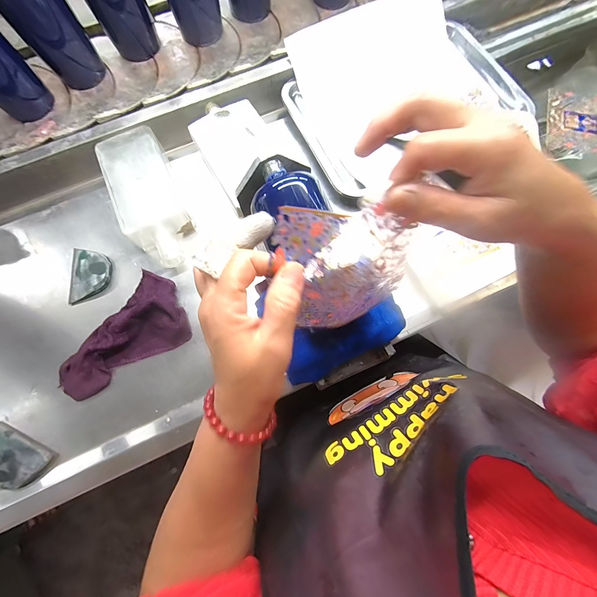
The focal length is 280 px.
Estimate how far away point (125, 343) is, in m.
0.355
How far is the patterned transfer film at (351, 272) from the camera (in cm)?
22.5
